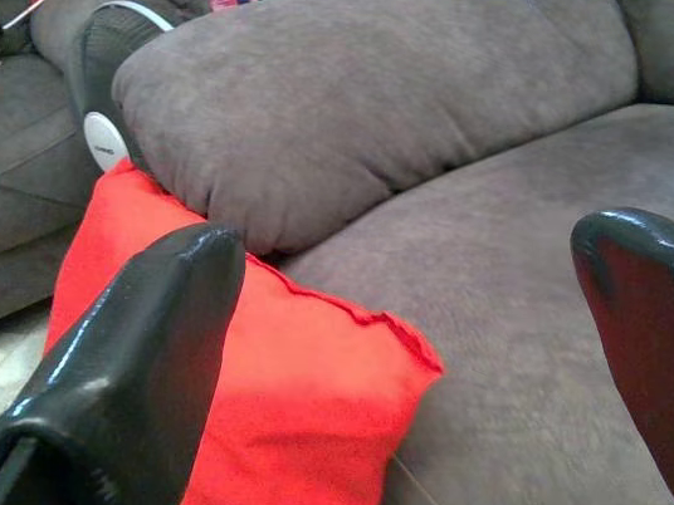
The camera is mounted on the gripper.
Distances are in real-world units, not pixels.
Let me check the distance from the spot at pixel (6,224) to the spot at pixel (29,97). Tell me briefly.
About 0.218 meters apart.
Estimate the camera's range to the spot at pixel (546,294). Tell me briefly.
About 0.311 meters.
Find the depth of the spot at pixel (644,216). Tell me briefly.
Roughly 0.087 meters from the viewpoint.
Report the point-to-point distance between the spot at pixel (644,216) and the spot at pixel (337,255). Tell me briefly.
roughly 0.317 meters
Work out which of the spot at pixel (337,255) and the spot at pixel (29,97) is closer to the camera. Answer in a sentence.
That's the spot at pixel (337,255).
